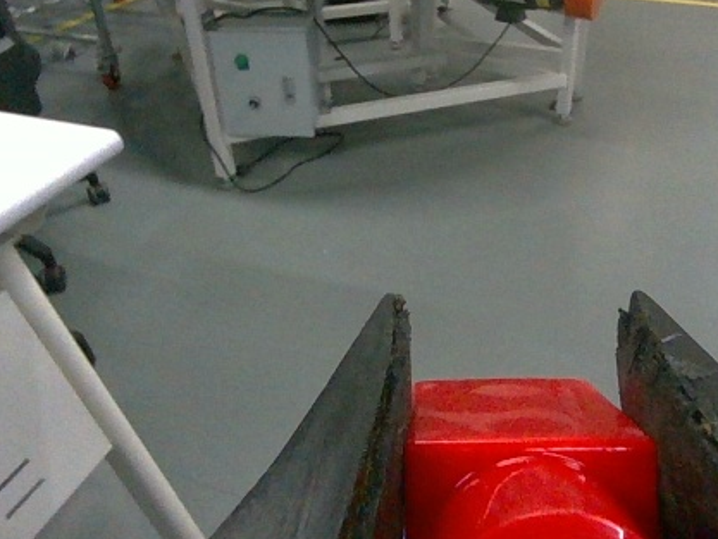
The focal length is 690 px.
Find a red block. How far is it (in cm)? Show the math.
Location: (529, 469)
Endpoints: (405, 480), (656, 480)
Apparent size = 656 - 405 = 251 px
Physical size ≈ 2.9 cm
Depth = focal length * physical size / apparent size = 690 * 2.9 / 251 = 8.0 cm
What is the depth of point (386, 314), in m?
0.094
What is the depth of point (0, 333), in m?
0.736
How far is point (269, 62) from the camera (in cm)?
180.5
